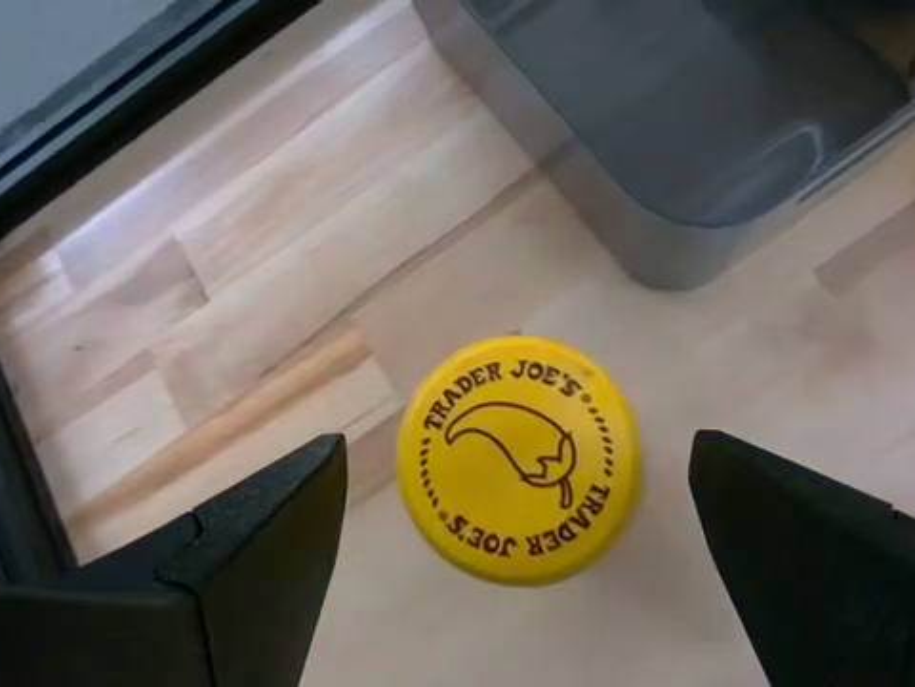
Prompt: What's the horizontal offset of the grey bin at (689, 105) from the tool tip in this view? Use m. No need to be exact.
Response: 0.08m right.

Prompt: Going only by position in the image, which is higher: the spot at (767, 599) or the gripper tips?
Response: The gripper tips.

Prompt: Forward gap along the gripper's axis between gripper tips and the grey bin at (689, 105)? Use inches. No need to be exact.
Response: ~6in.

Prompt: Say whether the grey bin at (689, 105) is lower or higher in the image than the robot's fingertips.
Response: Higher.

